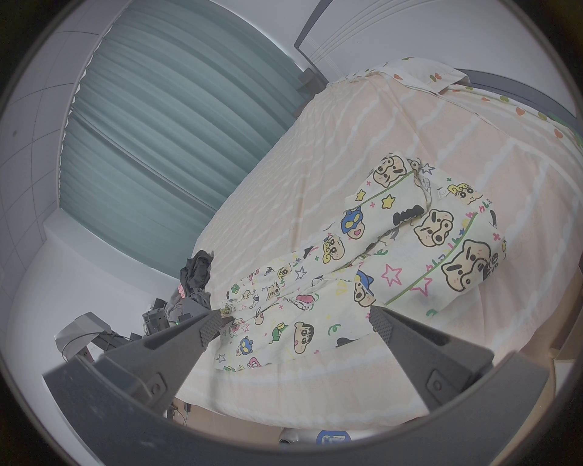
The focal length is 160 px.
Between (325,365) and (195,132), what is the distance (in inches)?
70.77

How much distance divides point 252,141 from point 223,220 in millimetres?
870

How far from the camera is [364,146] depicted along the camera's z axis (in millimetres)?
298

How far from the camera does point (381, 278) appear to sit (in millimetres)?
164

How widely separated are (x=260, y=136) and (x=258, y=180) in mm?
800

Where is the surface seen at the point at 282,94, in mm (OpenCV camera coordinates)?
(-81, -1306, 1184)

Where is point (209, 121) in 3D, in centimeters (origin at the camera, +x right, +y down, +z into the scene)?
(-75.3, -103.9, 116.5)

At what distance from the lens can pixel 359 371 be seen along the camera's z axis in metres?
0.145

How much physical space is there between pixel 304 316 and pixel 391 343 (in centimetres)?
17.9

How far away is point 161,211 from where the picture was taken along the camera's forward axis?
60.70 inches

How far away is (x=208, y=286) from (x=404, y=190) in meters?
0.770

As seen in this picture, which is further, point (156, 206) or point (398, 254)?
point (156, 206)

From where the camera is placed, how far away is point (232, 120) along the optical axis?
3.984ft

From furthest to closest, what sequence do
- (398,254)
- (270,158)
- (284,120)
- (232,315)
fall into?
(284,120) > (270,158) > (232,315) > (398,254)

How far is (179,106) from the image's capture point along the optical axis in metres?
0.993

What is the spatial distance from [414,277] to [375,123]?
0.326 meters

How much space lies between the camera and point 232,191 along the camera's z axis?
5.425 ft

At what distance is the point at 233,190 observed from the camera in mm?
1651

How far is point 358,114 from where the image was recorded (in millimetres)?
310

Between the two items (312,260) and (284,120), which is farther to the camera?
(284,120)

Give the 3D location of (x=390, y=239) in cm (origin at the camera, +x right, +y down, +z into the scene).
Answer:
(14.2, 0.9, 20.2)

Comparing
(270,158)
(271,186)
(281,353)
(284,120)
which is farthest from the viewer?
(284,120)

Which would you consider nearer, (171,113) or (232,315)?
(232,315)
